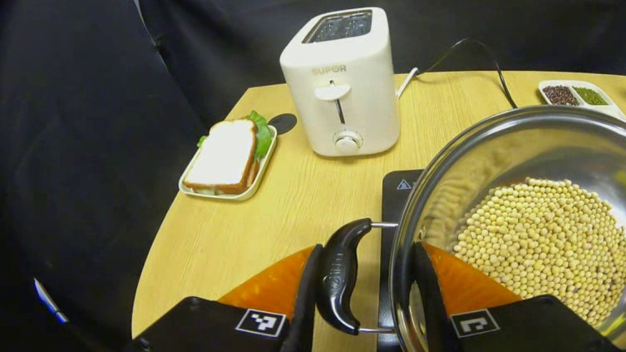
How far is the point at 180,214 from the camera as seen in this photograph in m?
0.343

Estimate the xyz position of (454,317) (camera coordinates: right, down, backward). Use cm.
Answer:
(4.1, 5.6, -6.7)

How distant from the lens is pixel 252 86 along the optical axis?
0.615 metres

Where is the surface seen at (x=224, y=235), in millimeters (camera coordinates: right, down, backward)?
(-108, 82, -298)

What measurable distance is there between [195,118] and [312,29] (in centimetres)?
51.1

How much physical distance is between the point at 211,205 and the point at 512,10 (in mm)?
664

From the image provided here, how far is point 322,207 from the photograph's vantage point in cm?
28.6

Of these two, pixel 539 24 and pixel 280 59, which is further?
pixel 539 24

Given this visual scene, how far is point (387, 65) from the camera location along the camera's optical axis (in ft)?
0.776

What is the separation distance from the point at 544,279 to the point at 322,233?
0.204 metres

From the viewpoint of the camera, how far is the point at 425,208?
0.137 meters

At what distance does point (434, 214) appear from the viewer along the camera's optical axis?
0.151m

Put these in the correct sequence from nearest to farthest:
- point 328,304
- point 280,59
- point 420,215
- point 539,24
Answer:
point 328,304
point 420,215
point 280,59
point 539,24

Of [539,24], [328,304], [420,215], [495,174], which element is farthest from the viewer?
[539,24]

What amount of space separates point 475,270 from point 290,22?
1.827 ft

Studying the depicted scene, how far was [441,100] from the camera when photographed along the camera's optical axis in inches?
14.20

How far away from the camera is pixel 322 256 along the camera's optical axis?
0.437 ft

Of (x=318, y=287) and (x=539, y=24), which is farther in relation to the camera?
(x=539, y=24)

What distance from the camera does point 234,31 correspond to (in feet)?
1.627

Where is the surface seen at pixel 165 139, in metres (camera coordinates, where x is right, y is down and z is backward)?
(-0.391, -0.087, -0.610)

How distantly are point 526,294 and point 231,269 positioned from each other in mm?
268

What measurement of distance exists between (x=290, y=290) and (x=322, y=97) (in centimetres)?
21.2
